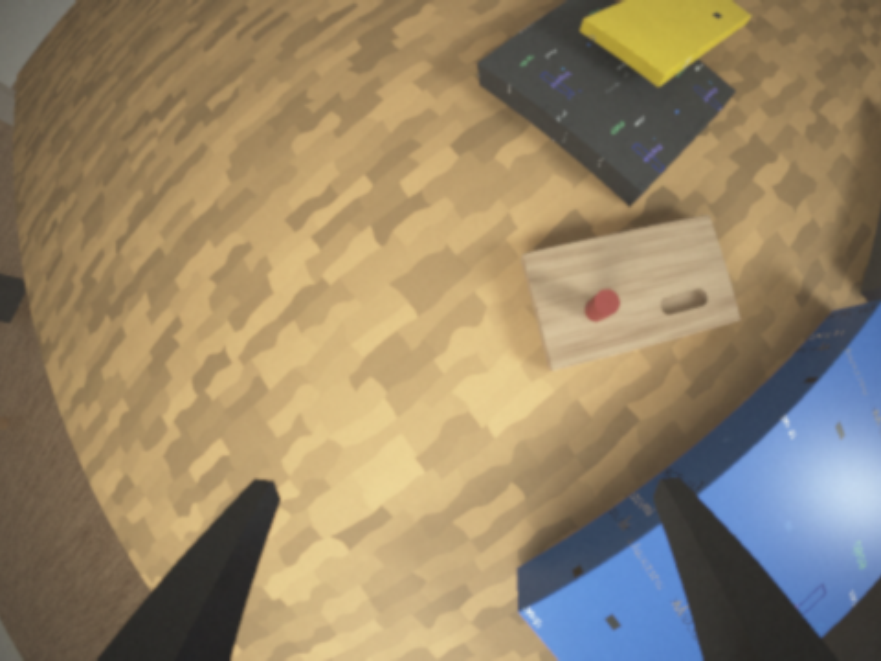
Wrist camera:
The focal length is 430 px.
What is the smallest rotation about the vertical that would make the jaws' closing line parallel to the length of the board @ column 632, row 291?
About 13 degrees

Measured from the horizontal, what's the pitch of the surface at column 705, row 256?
About 0 degrees

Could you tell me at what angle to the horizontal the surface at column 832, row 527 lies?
About 0 degrees

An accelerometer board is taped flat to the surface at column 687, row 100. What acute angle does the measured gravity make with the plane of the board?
About 90 degrees

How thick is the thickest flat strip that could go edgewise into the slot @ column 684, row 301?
About 0.01 meters

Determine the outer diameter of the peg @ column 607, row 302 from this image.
About 0.01 meters

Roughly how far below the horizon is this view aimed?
About 80 degrees

